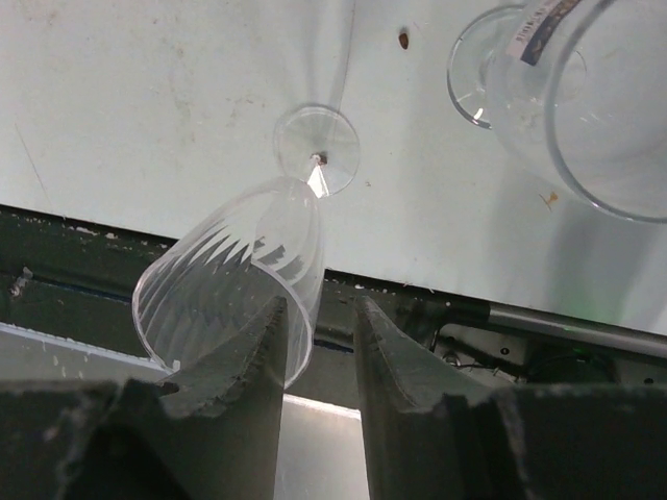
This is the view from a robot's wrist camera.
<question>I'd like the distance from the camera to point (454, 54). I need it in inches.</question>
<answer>10.9 inches</answer>
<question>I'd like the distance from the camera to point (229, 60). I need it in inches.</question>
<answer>11.9 inches</answer>
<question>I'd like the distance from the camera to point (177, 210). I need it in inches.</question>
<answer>13.8 inches</answer>
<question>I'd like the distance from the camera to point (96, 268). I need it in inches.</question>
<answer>15.0 inches</answer>
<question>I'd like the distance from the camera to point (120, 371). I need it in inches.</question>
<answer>16.6 inches</answer>
